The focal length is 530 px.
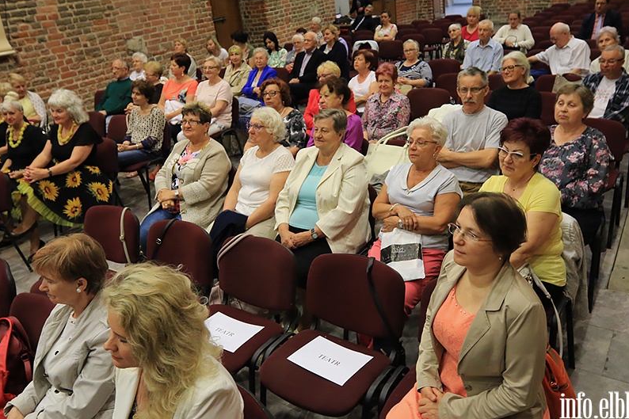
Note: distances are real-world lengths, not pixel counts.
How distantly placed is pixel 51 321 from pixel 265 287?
99 centimetres

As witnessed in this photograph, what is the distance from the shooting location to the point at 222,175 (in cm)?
389

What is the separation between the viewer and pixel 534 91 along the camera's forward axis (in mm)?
4077

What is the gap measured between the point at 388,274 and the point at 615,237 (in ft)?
7.78

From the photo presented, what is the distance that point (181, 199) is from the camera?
397cm

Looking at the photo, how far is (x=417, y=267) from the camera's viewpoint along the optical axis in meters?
2.78

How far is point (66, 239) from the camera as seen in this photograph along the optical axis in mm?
2177

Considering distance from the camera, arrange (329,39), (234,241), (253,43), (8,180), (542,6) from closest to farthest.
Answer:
(234,241), (8,180), (329,39), (253,43), (542,6)

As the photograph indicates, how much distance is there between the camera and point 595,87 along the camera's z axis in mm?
4574

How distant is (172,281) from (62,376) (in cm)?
81

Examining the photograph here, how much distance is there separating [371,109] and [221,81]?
1981 millimetres

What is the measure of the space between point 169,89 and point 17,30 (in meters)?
2.39

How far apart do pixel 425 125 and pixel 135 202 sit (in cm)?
373

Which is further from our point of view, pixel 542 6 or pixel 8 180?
pixel 542 6

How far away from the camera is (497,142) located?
3521 millimetres

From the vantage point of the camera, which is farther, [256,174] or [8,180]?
[8,180]

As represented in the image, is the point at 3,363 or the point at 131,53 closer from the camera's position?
the point at 3,363

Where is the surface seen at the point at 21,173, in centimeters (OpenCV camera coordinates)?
(-258, -32, 476)

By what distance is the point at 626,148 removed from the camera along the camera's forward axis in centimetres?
403

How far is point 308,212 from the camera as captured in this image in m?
3.35

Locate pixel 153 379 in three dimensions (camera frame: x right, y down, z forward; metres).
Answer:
(-0.48, 0.50, 1.60)

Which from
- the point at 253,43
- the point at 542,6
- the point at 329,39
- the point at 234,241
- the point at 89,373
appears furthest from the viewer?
the point at 542,6

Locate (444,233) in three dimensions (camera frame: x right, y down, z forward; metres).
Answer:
(0.72, 0.13, 2.95)
